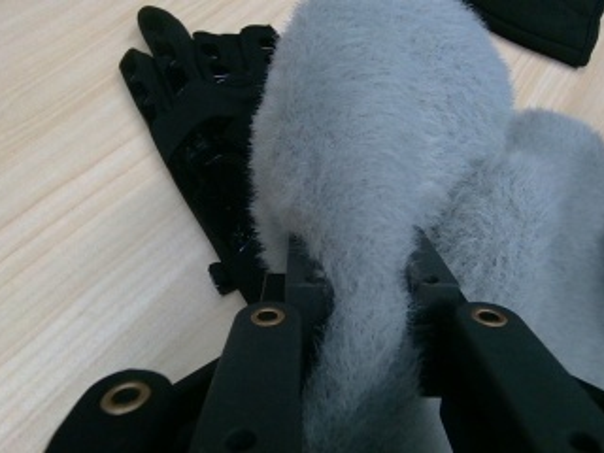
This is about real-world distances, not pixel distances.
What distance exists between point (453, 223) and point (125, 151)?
181 mm

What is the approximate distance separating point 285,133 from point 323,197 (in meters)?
0.018

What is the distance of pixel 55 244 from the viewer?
20.0 cm

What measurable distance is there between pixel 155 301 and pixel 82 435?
0.148 metres

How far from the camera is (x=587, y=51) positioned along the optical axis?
0.280 metres

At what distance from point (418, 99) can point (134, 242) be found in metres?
0.158

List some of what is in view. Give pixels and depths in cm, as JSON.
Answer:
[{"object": "fuzzy grey mitten", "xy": [389, 142], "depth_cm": 9.2}, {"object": "black glove", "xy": [201, 121], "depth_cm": 21.7}]

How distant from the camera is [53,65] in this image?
0.241 metres

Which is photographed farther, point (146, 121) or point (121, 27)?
point (121, 27)

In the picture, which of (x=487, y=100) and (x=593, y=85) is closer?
(x=487, y=100)

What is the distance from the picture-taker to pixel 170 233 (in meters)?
0.208

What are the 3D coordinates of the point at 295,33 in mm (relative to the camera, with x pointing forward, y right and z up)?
(98, -1, 47)

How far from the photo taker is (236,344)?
67 millimetres

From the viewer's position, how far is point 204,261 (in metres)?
0.204

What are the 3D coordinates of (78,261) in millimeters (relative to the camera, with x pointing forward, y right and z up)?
(198, -107, -17)

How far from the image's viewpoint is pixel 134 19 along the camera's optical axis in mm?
261

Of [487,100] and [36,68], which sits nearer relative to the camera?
[487,100]

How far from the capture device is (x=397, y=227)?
0.293ft
